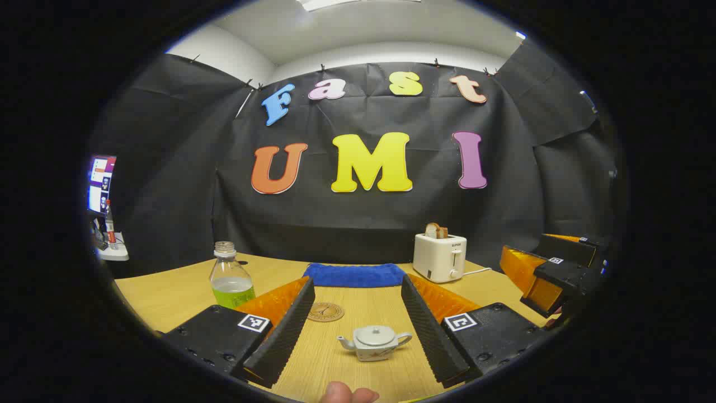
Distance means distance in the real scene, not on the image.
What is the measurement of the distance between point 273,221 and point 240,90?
3.699 feet

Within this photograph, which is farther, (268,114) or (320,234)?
(268,114)

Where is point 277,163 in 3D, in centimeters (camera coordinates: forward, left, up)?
(76.6, 38.0, 22.3)

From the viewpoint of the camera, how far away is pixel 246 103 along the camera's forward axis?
87.5 centimetres

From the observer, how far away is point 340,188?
0.71 m

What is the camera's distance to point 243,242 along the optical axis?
729 millimetres

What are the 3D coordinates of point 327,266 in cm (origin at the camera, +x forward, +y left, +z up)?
(59.2, 10.6, -24.7)

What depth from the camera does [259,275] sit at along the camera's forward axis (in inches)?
18.57

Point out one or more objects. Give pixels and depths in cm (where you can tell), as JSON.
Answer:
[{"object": "round brown coaster", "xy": [325, 312], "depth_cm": 30.3}, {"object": "white toaster", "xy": [440, 257], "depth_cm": 43.3}, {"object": "folded blue cloth", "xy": [354, 275], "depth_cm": 51.3}, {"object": "small white teapot", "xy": [375, 342]}, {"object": "uncapped water bottle", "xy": [229, 277]}]

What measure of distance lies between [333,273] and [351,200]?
0.32 metres

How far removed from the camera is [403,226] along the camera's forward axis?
672mm

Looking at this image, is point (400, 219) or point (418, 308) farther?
point (400, 219)

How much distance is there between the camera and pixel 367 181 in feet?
2.30

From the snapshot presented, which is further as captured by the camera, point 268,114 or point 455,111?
point 268,114

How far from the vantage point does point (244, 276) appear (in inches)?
6.69

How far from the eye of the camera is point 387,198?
2.255 feet

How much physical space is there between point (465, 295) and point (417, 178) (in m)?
0.52

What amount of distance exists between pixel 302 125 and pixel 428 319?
94.8 cm
